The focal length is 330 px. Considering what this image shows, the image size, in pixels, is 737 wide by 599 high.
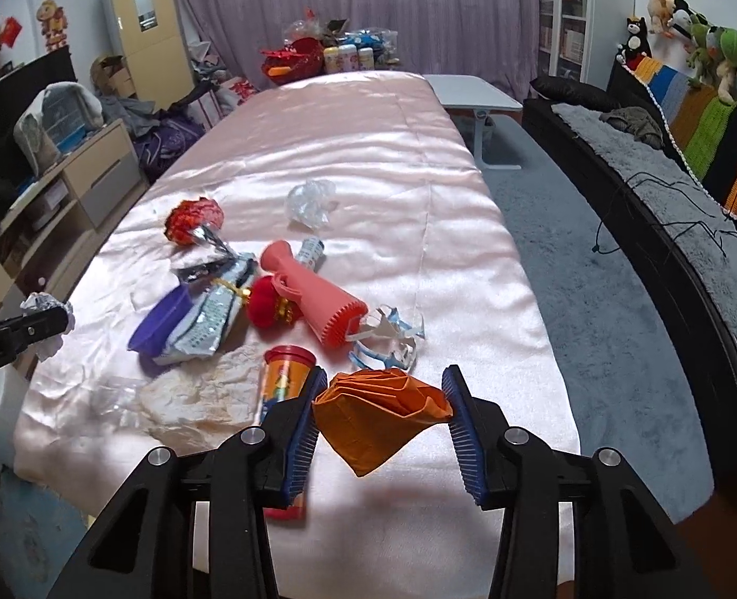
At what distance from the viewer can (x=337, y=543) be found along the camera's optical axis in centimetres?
13.3

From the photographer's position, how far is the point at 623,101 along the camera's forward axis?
101.5 centimetres

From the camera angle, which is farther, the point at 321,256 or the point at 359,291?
the point at 321,256

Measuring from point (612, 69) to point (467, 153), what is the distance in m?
1.70

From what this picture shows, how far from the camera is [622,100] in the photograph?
102.0cm

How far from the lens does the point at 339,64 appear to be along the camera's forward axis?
85.3cm

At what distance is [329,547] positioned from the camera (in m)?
0.13

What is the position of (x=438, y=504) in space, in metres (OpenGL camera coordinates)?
(0.035, -0.106, -0.141)

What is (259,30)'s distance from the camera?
1630mm

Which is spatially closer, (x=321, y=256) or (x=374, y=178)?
(x=321, y=256)

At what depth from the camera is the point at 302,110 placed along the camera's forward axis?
0.59 meters

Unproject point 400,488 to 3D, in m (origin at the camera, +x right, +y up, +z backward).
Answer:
(0.016, -0.100, -0.150)

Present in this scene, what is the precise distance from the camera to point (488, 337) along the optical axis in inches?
8.13

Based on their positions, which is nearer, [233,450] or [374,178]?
[233,450]

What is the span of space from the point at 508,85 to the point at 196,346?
251.5 centimetres

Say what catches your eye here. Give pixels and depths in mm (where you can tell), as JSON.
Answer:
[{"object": "greasy paper", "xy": [197, 397], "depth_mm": 174}, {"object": "coral horn-shaped toy", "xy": [309, 292], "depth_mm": 207}, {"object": "clear plastic wad", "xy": [310, 202]}, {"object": "sofa", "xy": [668, 245]}, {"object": "red pom-pom", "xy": [267, 300], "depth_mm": 213}, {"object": "crumpled orange paper", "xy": [377, 412], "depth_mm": 97}]

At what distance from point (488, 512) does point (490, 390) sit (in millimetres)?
75

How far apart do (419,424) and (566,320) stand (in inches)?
27.50
